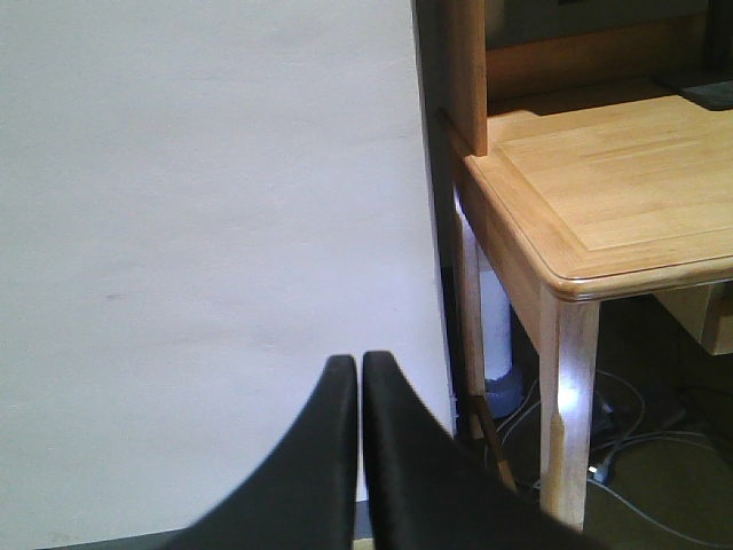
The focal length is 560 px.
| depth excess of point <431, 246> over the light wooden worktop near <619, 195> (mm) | 207 |
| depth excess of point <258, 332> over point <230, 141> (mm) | 148 |
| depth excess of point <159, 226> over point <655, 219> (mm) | 220 |
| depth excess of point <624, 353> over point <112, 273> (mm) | 663 |
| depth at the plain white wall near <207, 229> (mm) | 762 |
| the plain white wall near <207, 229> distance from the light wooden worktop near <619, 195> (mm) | 500 |
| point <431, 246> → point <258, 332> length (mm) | 289 |
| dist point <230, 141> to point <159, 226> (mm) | 156 |
